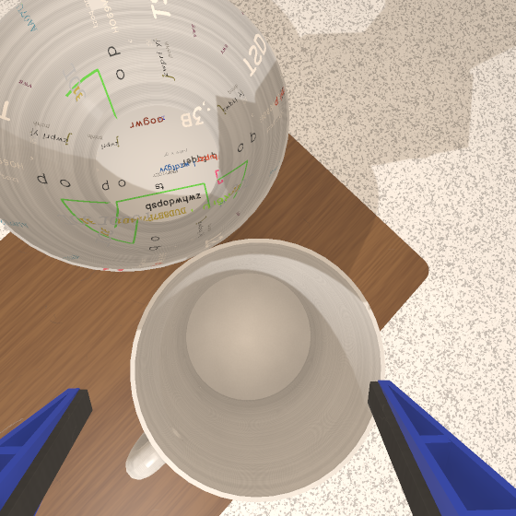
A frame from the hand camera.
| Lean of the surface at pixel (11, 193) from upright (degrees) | 23° |
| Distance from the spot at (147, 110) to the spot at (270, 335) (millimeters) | 166 millimetres |
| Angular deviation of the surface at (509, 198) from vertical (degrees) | 90° |
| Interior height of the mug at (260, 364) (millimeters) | 101 millimetres |
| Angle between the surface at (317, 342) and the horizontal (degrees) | 88° |
